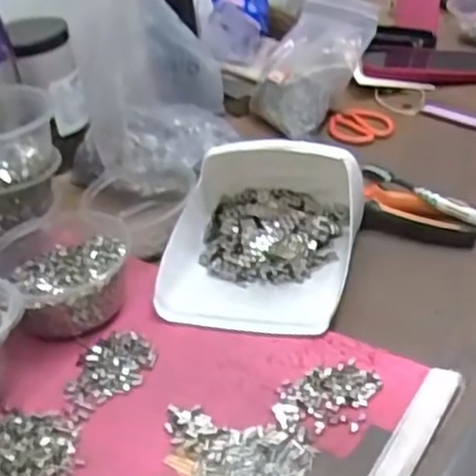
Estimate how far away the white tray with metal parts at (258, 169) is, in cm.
61.2
